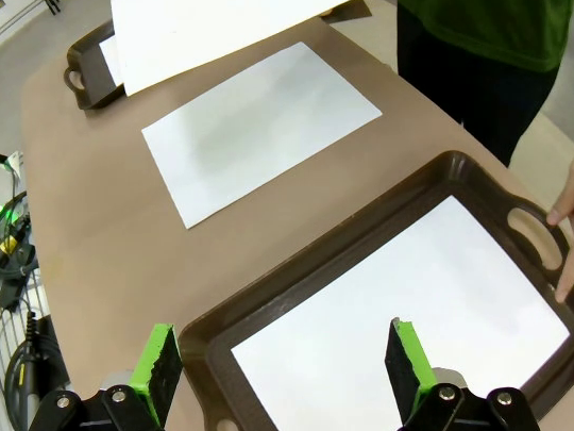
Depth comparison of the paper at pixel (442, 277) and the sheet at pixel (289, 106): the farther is the sheet.
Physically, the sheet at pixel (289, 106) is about 29.4 cm in length.
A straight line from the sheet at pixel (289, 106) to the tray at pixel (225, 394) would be 37.8 cm long.
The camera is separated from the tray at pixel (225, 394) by 35.7 cm.
